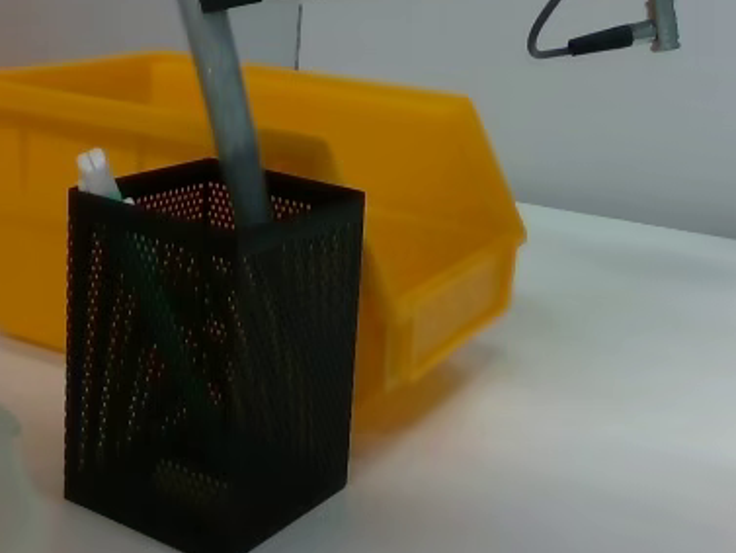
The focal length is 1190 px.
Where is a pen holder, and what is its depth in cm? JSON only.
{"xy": [211, 331], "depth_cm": 35.9}
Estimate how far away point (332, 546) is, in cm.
39.0
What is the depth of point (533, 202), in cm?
87.2
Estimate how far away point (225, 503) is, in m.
0.37
